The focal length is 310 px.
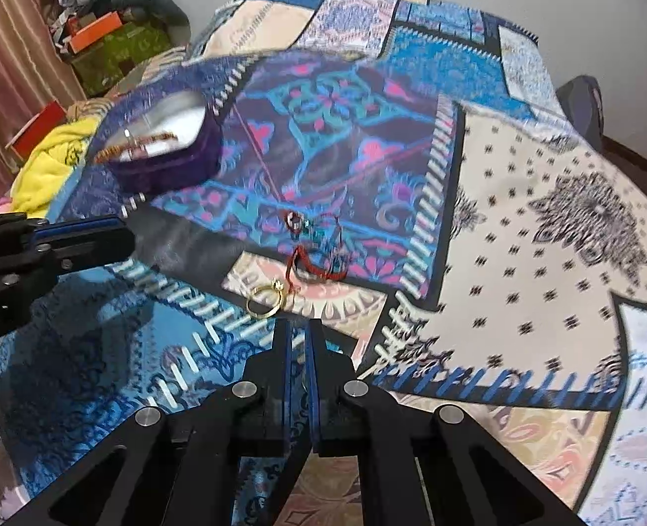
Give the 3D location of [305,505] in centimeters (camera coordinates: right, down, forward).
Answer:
(-0.4, 10.0, 9.7)

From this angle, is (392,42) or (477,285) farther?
(392,42)

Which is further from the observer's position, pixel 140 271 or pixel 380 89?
pixel 380 89

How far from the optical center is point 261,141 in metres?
0.217

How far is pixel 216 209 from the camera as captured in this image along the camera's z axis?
0.628 ft

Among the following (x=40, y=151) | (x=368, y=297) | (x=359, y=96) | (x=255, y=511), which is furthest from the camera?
(x=40, y=151)

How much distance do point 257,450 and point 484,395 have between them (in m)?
0.088

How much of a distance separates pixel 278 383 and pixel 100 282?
0.473ft

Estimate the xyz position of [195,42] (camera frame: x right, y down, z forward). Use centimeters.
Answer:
(-25.3, -45.5, 47.1)

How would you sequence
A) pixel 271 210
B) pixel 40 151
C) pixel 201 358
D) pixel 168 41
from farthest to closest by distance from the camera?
pixel 168 41 > pixel 40 151 > pixel 271 210 > pixel 201 358

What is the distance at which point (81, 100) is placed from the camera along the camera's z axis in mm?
1179

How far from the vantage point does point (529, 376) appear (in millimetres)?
95

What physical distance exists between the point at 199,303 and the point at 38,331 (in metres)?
0.126

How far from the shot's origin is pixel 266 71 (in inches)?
9.86

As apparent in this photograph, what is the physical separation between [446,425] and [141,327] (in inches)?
5.90

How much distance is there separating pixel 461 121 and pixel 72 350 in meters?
0.306

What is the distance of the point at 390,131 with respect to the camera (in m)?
0.202

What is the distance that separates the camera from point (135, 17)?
3.105 ft

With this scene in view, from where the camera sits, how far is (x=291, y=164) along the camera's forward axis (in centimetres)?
20.6

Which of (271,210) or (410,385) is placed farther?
(271,210)

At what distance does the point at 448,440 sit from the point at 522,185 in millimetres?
189

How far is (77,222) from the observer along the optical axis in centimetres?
11.5

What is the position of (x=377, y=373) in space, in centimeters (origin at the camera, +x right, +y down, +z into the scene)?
(2.6, 5.1, 13.4)
